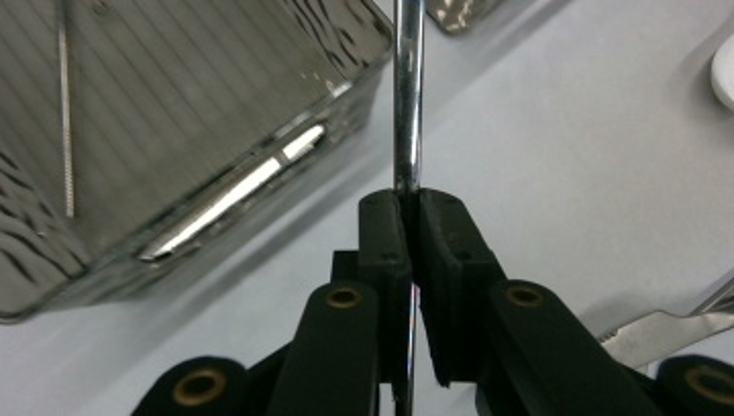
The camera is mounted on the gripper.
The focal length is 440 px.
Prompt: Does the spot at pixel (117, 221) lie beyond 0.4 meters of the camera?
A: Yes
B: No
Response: B

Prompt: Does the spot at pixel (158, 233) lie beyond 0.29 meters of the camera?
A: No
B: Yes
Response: A

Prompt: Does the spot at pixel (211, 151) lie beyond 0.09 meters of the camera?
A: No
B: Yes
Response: B

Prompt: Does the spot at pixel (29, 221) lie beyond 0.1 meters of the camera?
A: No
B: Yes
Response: B

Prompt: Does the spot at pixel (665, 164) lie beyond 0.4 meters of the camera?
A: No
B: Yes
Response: A

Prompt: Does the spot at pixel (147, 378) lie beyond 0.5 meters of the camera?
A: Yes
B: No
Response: B

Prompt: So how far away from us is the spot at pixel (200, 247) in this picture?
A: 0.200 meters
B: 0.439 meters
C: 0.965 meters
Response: A

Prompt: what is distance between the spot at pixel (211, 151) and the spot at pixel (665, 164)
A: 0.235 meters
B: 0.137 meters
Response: A

